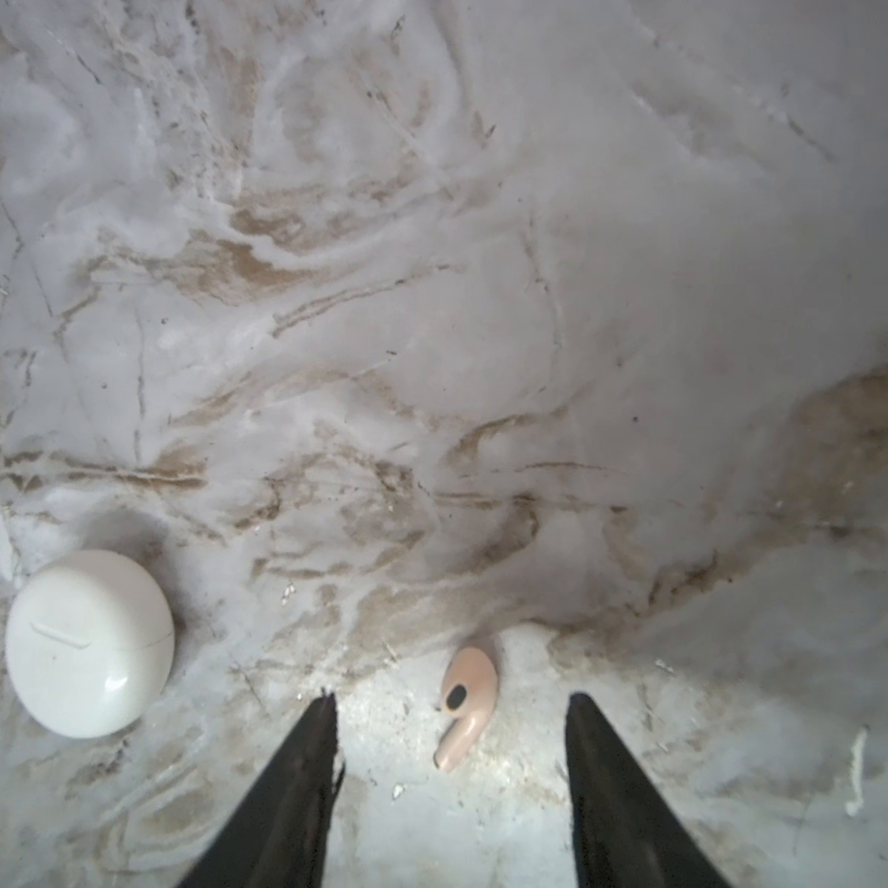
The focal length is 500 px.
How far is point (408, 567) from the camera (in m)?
0.14
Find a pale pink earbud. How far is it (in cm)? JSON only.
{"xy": [470, 679], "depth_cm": 11.8}
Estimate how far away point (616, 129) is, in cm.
12.0
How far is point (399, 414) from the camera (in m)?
0.14
